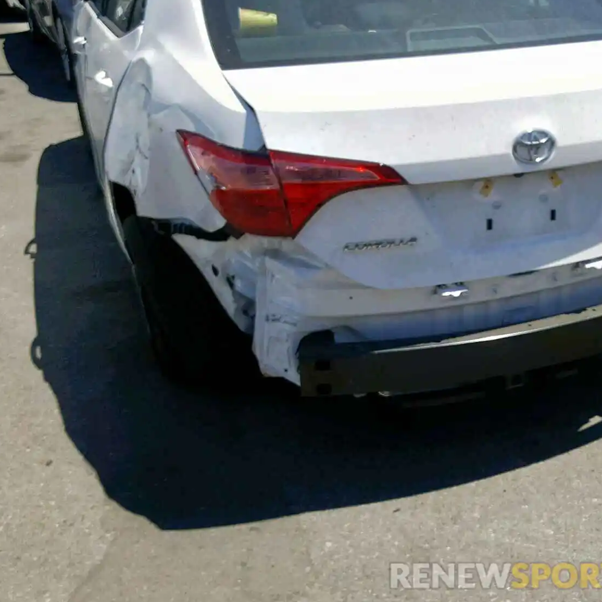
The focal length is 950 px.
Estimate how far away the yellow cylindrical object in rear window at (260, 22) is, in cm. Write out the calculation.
Edge pixels: (238, 22), (278, 22)
Real size ~ 12.4 cm
Apparent size = 278 - 238 = 40 px
Depth = focal length * real size / apparent size = 950 * 12.4 / 40 = 294.5 cm
